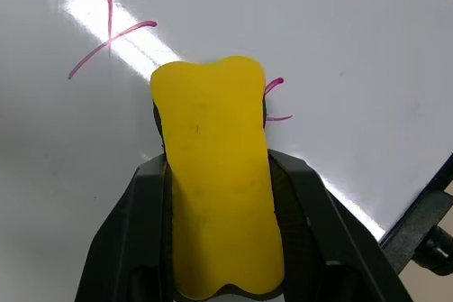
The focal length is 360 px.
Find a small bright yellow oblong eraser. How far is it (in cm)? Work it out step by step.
Position in the image: (216, 180)
Opposite edges: (205, 63), (228, 284)
Span in the image = √((228 − 205)² + (284 − 63)²) = 222 px
Real span ≈ 5.9 cm
Depth = focal length × real span / span in the image = 360 × 5.9 / 222 = 9.6 cm
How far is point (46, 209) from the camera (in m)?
0.127
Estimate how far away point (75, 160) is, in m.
0.129
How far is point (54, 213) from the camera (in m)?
0.127
